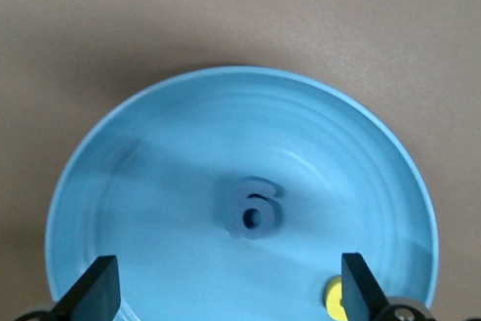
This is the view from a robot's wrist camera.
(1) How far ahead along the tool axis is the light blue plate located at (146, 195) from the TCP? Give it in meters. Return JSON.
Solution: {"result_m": 0.041}
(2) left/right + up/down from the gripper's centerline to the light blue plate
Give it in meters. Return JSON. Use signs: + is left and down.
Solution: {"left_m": 0.047, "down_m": -0.015}
